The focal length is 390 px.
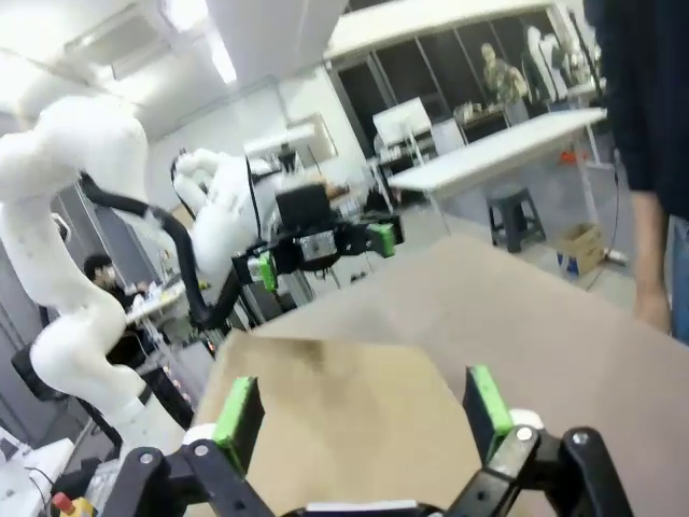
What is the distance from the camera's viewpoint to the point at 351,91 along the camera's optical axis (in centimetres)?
531.3

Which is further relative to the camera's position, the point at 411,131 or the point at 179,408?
the point at 411,131

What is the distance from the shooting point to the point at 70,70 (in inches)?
78.90

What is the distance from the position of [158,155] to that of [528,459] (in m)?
5.97

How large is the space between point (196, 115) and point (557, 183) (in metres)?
4.69

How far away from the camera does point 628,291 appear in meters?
1.62

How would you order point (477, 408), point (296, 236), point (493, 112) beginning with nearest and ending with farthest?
1. point (477, 408)
2. point (296, 236)
3. point (493, 112)

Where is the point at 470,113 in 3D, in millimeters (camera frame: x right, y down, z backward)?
(1817, -2196, -5107)

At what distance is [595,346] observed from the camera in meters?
0.36

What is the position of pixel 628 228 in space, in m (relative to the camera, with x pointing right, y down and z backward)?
(1.881, -0.250, -2.100)

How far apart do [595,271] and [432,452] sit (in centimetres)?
218.2

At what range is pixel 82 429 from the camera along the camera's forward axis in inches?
102.39

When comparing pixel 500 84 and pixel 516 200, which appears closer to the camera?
pixel 516 200

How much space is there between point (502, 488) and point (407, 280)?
0.67 m

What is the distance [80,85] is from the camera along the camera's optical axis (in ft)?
7.54

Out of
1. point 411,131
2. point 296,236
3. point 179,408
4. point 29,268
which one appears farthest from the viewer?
point 411,131

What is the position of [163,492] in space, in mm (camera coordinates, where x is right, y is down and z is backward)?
(-52, 65, -91)

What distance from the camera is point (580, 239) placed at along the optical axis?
191.2 centimetres

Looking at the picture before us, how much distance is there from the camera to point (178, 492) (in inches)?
3.77

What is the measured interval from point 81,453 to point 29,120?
258.9 centimetres

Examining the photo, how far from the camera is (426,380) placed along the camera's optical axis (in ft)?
1.05

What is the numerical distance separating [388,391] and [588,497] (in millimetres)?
242

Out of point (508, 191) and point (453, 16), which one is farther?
point (453, 16)
